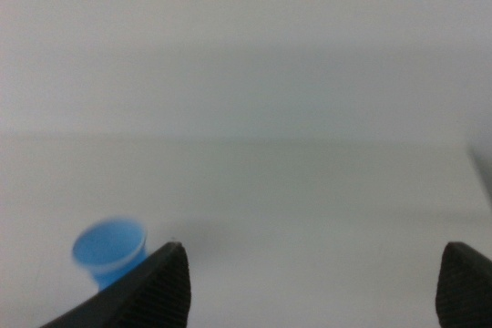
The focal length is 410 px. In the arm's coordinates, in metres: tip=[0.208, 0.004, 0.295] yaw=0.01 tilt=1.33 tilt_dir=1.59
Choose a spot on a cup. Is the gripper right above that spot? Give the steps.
Cup: at (110, 251)
Where the gripper would land: below the image
Offset right in the image ≈ -0.202 m
Offset up in the image ≈ 0.226 m
Image right, in the arm's axes = (cos(yaw), sin(yaw)) = (cos(0.01), sin(0.01)) = (1.000, 0.010)
Image up, in the arm's axes = (-sin(yaw), cos(yaw)) = (-0.010, 1.000)
Move = offset right · image right + offset up · image up = -0.202 · (1.000, 0.010) + 0.226 · (-0.010, 1.000) = (-0.204, 0.224) m
Target = tip + move = (0.208, 0.004) + (-0.204, 0.224) = (0.004, 0.228) m
Distance to move = √((-0.204)² + 0.224²) = 0.303 m
Lined up (within 0.02 m)? 0.303 ≥ 0.02, so no
